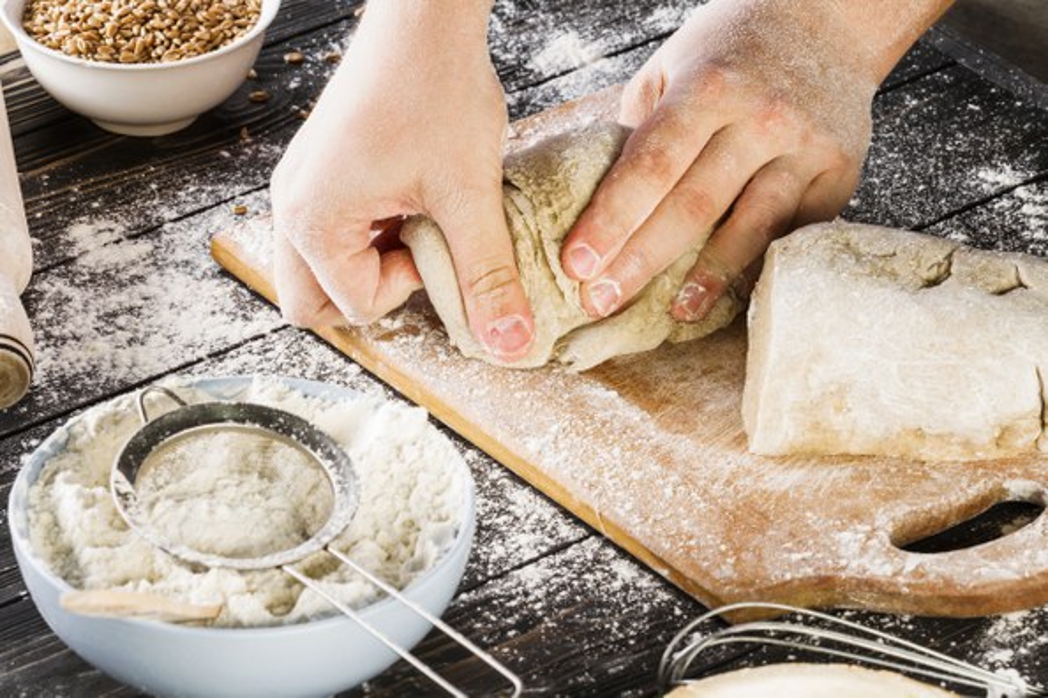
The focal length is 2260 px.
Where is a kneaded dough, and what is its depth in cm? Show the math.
Position in the image: (538, 254)
Edges: (411, 219), (687, 339)
Size in the image = √((687 - 411)² + (339 - 219)²) = 301 px
Real size ≈ 12.9 cm
Depth = focal length · real size / size in the image = 2260 · 12.9 / 301 = 96.9 cm
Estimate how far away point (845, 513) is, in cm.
91.6
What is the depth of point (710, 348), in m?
1.013
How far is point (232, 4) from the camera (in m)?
1.150
